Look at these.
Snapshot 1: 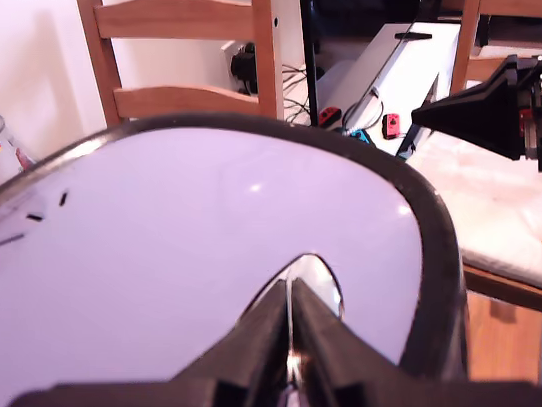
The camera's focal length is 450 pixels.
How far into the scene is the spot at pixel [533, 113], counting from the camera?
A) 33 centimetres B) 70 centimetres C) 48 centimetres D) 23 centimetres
A)
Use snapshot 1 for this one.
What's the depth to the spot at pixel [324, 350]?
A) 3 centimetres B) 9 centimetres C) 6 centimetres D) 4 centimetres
B)
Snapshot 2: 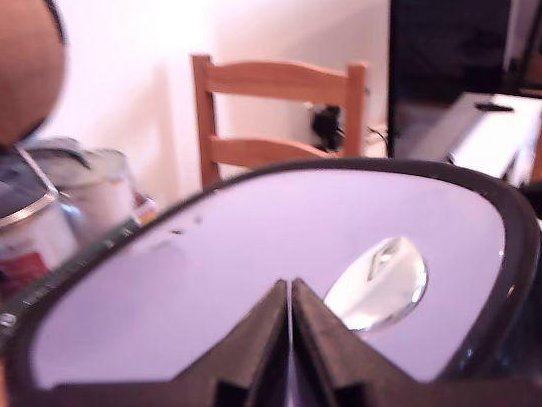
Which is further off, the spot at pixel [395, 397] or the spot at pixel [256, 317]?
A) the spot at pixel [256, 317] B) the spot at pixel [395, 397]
A)
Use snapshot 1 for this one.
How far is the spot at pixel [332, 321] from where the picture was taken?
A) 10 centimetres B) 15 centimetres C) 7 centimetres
A)
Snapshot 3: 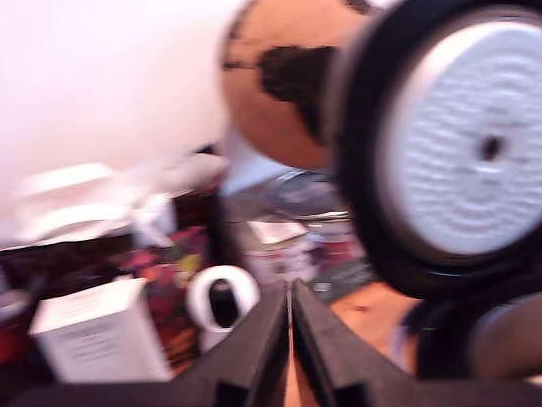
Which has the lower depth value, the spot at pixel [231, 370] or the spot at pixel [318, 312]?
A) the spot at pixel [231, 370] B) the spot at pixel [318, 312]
A)
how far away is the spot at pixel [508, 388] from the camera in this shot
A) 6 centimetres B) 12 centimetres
A)
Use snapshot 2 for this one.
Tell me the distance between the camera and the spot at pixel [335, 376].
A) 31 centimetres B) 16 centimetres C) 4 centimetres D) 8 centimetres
D)
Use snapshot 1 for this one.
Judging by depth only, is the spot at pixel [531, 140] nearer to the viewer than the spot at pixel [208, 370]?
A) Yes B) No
B)
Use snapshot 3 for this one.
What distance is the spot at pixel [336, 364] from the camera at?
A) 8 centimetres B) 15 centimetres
A)
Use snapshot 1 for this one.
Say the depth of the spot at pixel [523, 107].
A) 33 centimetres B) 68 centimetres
A)
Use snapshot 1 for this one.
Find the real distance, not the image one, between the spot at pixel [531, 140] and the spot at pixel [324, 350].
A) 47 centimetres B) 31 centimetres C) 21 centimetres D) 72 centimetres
B)
